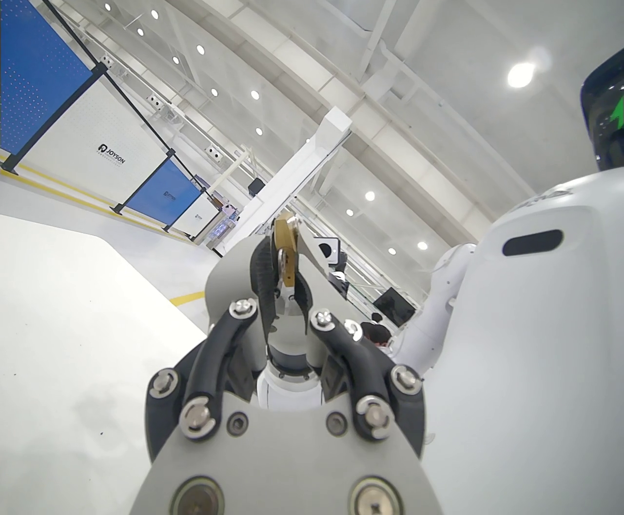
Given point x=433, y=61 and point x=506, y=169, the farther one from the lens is point x=506, y=169.
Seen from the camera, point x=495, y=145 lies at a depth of 6.12 metres.
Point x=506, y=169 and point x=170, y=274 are 8.86 metres apart.
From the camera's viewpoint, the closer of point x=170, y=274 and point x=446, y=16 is point x=170, y=274.
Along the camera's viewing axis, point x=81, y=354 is 0.31 metres out.
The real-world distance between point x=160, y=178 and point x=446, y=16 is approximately 6.76 metres.
